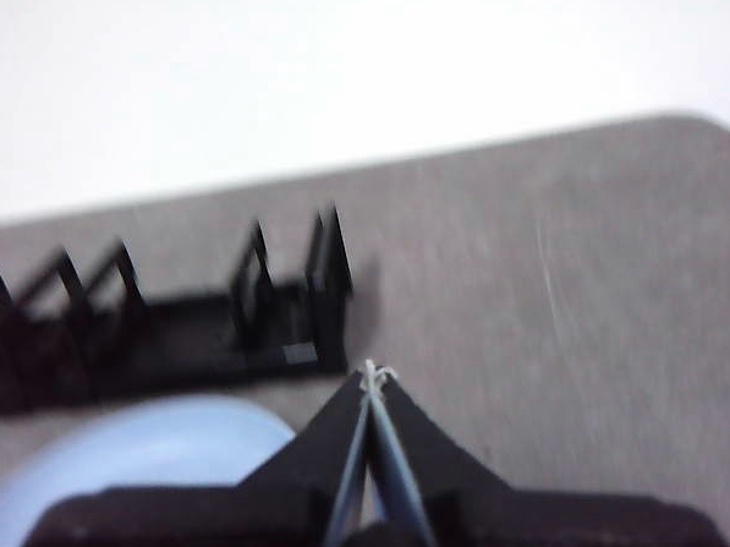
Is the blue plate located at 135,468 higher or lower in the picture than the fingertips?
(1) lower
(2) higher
(1) lower
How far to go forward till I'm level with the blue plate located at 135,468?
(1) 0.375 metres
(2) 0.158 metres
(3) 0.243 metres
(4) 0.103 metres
(2) 0.158 metres
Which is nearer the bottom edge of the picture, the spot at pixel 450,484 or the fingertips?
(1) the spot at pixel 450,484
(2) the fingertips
(1) the spot at pixel 450,484
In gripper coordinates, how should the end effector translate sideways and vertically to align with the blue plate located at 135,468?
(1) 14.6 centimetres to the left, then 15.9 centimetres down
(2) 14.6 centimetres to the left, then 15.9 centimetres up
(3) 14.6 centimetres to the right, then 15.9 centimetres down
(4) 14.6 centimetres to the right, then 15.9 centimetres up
(1) 14.6 centimetres to the left, then 15.9 centimetres down
